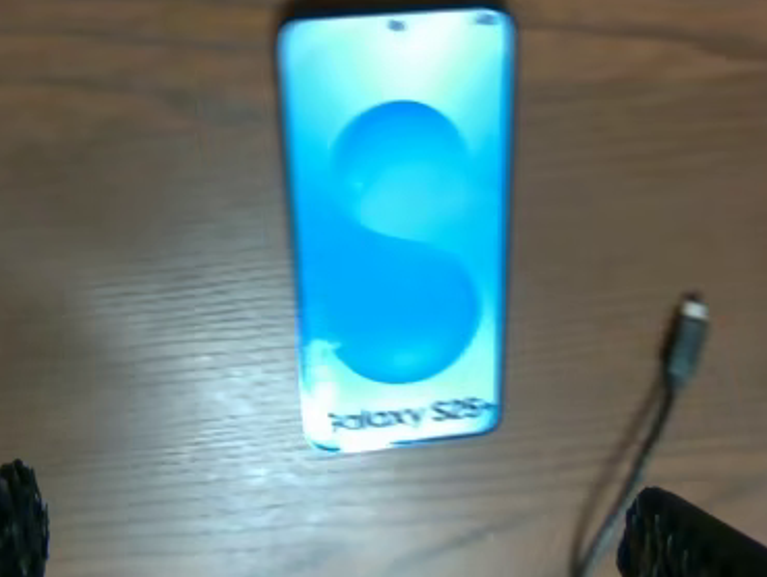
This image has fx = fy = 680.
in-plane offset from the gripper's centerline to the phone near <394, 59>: 1 inch to the right / 2 inches up
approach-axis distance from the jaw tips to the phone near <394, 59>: 6 inches
